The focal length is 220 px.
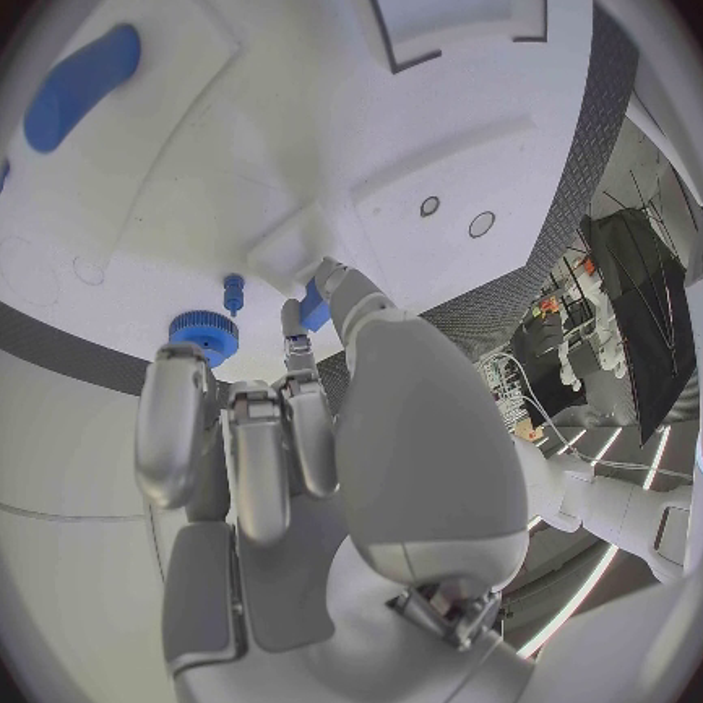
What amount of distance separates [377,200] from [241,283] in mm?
99

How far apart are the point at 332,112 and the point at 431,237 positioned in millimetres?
95

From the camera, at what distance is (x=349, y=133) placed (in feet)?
0.272

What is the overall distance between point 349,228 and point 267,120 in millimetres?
71

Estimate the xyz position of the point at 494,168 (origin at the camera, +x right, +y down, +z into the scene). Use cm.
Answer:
(8.6, -8.9, 9.8)

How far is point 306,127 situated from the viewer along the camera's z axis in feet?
0.251

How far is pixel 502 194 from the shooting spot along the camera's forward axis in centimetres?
11.4

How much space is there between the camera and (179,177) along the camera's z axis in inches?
2.82

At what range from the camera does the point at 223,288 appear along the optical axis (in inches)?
5.49

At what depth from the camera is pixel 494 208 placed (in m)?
0.125

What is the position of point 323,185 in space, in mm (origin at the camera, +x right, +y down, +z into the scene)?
(-14, -70, 103)

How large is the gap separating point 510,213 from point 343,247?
5.21 inches

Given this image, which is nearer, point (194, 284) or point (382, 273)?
point (194, 284)

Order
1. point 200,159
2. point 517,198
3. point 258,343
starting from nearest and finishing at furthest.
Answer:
1. point 200,159
2. point 517,198
3. point 258,343

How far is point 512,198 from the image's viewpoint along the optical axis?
0.389 ft

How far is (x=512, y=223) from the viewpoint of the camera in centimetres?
14.0

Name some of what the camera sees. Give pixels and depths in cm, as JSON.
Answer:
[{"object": "blue gear", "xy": [208, 335], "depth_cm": 15.7}, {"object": "board", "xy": [213, 181], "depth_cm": 8.1}, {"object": "small blue peg", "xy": [234, 293], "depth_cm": 13.2}]

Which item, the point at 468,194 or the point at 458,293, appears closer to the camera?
the point at 468,194
